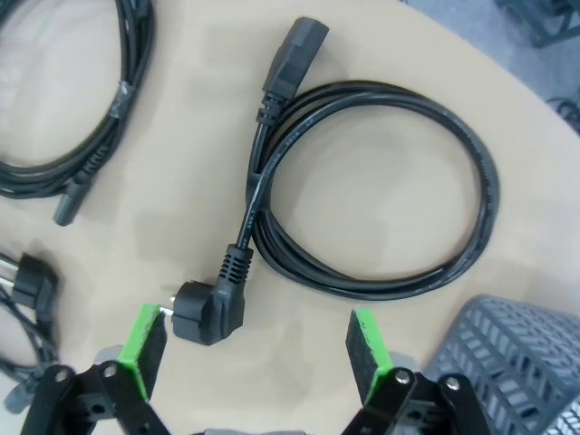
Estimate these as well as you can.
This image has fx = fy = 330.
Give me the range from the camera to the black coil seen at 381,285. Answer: The depth is 0.207 m.
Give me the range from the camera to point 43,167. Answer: The depth is 0.173 m.
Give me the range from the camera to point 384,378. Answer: The depth is 0.095 m.
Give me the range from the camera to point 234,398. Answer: The depth is 0.230 m.
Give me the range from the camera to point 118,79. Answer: The depth is 0.168 m.
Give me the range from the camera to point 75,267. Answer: The depth is 0.200 m.
